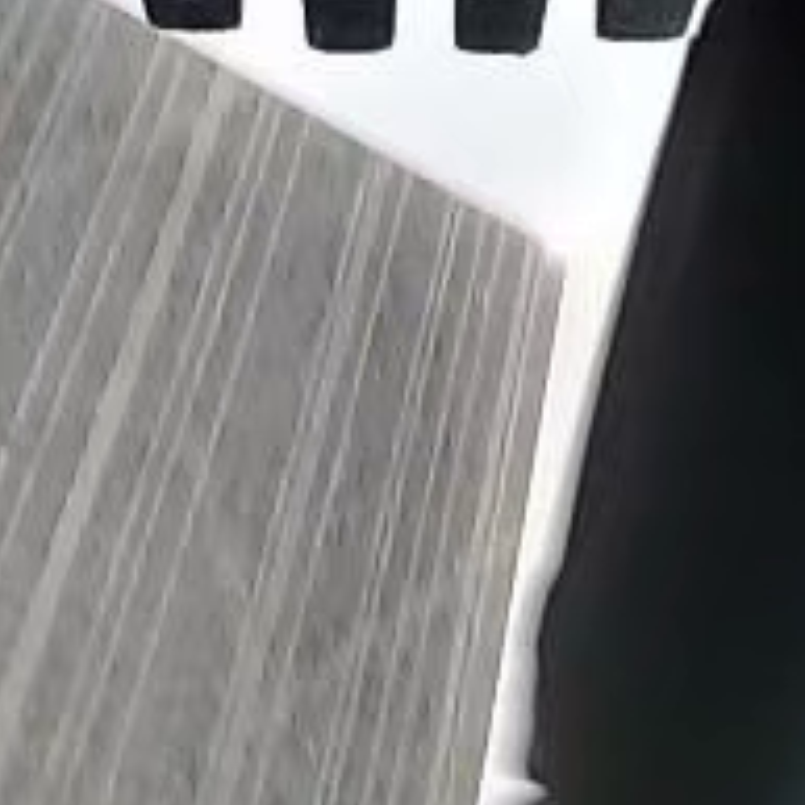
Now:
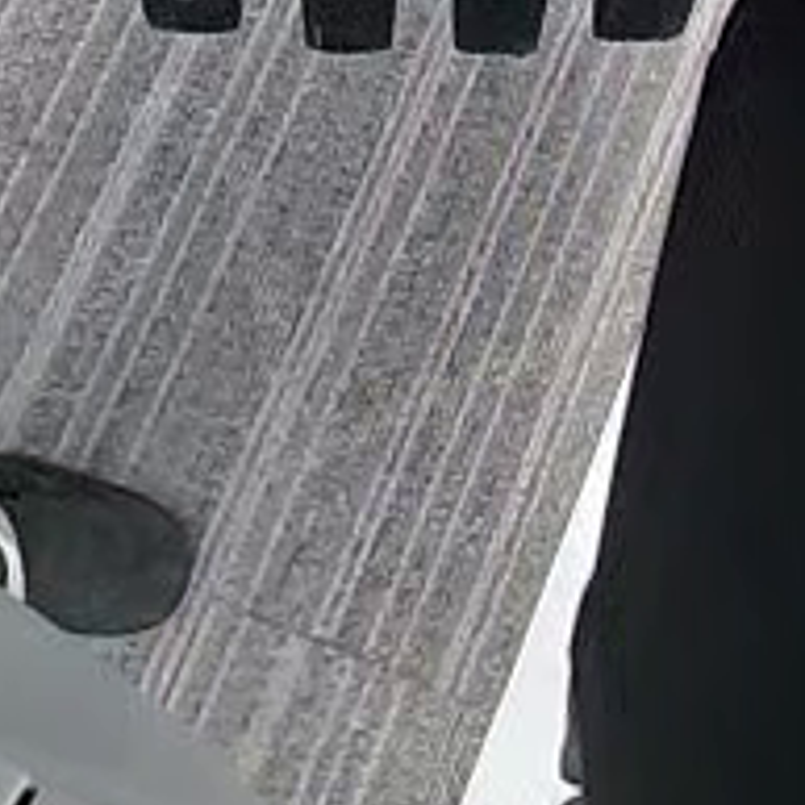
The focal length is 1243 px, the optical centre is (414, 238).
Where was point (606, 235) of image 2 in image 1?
[482, 483]
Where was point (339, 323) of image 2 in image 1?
[288, 580]
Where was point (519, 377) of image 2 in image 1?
[434, 611]
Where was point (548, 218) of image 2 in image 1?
[436, 475]
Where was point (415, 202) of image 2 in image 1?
[335, 464]
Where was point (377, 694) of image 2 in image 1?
out of view
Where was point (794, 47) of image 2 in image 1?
on the gripper
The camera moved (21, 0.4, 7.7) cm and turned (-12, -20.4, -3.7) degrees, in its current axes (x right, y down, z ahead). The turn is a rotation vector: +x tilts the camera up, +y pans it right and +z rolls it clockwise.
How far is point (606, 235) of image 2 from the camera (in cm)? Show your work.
Same point in image 1: (482, 483)
Lens distortion: small
Corrected for the turn = (482, 483) rotated by (12, 20.4, 3.7) degrees = (941, 246)
Disparity in x = 941 − 606 = 335 px
Pixels from centre = 941 − 414 = 527 px
Depth = (focal length × move right − pixels from centre × move ahead) ÷ disparity = (1243 × 21 − 527 × 7.7) ÷ 335 = (26103 − 4057.9) ÷ 335 = 22045.1 ÷ 335 = 65.8 cm
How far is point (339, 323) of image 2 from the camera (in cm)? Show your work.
Same point in image 1: (288, 580)
Lens distortion: small
Corrected for the turn = (288, 580) rotated by (12, 20.4, 3.7) degrees = (722, 320)
Disparity in x = 722 − 339 = 383 px
Pixels from centre = 722 − 414 = 308 px
Depth = (focal length × move right − pixels from centre × move ahead) ÷ disparity = (1243 × 21 − 308 × 7.7) ÷ 383 = (26103 − 2371.6) ÷ 383 = 23731.4 ÷ 383 = 62.0 cm
